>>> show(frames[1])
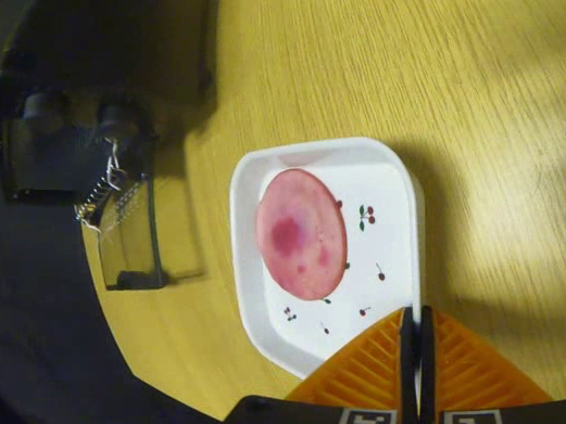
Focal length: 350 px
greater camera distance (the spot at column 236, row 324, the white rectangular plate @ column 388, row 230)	The spot at column 236, row 324.
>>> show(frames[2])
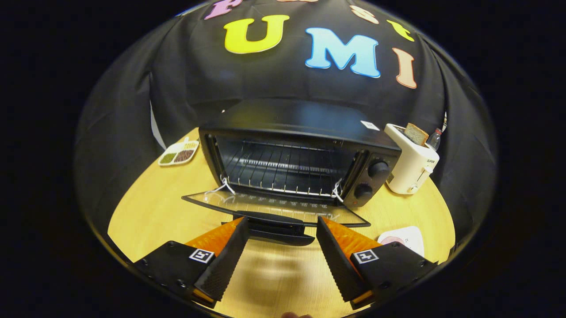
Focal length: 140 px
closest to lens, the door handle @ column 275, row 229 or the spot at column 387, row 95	The door handle @ column 275, row 229.
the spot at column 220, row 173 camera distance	10.8in.
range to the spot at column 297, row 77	20.1in.
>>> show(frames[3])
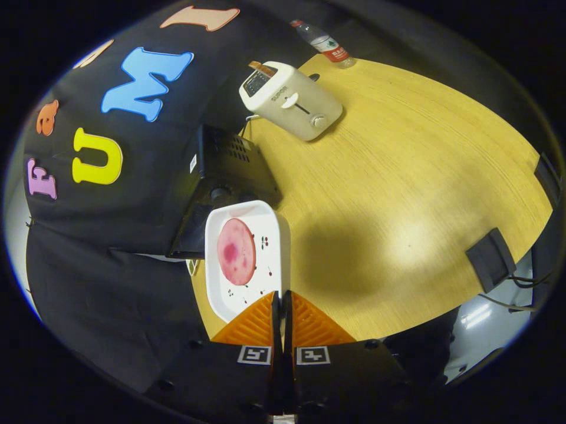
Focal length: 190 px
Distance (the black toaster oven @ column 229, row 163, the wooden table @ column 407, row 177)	12.5in.
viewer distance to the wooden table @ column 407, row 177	9.4in.
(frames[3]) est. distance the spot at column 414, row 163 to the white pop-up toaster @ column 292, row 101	8.9in.
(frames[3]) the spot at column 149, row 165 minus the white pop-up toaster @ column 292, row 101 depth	15.0in.
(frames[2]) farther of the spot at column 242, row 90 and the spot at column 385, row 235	The spot at column 242, row 90.
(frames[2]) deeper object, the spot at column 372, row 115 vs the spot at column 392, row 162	The spot at column 372, row 115.
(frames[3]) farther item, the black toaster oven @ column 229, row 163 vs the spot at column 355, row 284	The black toaster oven @ column 229, row 163.
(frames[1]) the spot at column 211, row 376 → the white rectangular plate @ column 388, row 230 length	12.0in.
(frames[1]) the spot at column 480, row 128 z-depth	5.3in.
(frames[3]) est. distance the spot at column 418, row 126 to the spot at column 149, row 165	35.6in.
